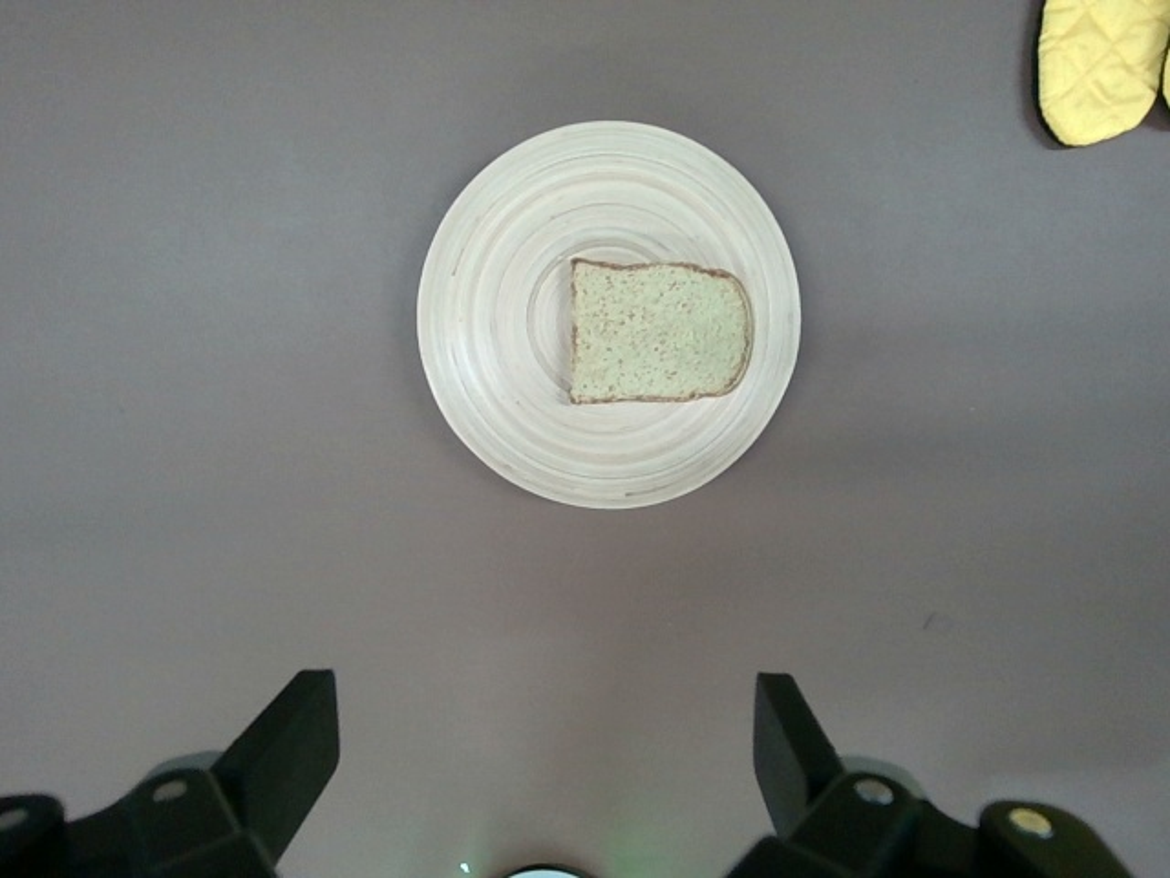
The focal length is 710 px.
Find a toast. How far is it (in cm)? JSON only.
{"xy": [659, 330], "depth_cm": 57.3}
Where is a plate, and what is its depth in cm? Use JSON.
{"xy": [496, 366], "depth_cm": 59.1}
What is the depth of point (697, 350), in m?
0.574
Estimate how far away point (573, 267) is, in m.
0.569
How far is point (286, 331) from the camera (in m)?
0.595
